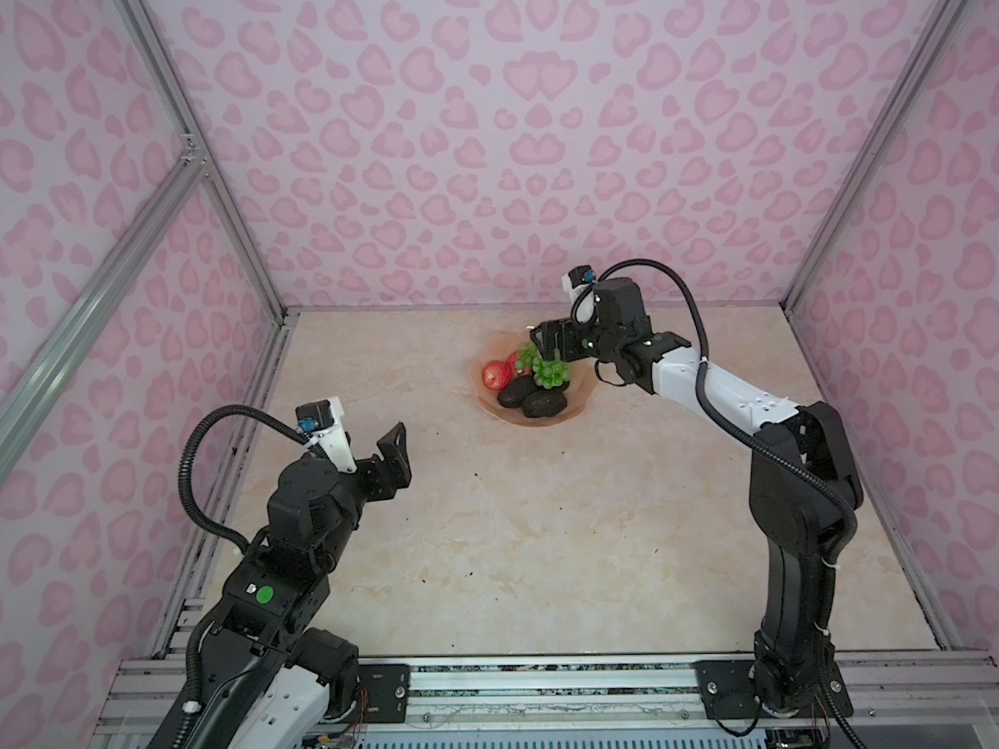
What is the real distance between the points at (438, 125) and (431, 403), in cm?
52.1
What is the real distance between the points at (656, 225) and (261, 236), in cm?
82.1
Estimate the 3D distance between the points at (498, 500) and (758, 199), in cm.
77.2
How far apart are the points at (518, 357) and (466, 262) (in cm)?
27.3
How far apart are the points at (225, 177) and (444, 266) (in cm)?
45.1
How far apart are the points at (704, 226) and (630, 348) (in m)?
0.53
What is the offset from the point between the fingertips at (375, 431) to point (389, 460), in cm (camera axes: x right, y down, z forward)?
3.8, 2.3, -8.5
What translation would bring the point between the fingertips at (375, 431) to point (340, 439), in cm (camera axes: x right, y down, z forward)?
-1.4, -0.6, -10.8
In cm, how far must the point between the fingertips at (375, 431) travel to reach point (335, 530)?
20.0
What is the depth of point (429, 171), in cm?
102.0
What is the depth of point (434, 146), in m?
0.98
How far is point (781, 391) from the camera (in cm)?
108.8
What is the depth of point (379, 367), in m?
1.13
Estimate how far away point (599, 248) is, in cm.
114.8
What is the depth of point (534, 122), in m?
0.95
